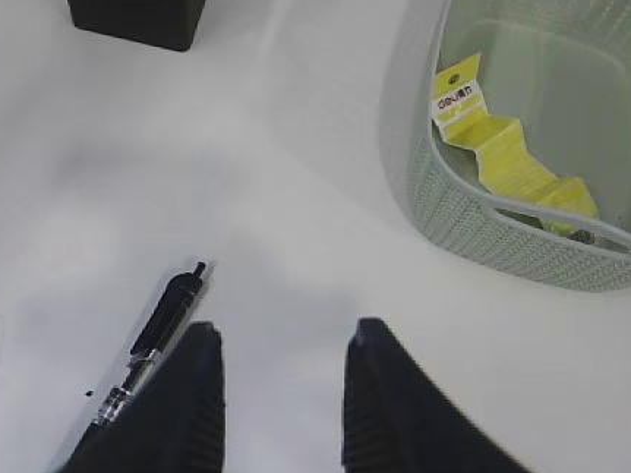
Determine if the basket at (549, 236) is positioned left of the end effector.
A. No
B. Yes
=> A
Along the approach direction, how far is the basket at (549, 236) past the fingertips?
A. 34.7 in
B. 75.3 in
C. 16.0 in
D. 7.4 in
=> D
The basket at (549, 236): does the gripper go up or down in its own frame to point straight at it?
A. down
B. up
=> A
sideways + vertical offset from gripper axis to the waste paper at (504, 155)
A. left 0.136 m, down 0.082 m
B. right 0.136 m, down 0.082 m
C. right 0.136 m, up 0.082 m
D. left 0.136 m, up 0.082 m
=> B
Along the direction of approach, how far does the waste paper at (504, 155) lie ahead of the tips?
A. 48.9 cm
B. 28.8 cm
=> B
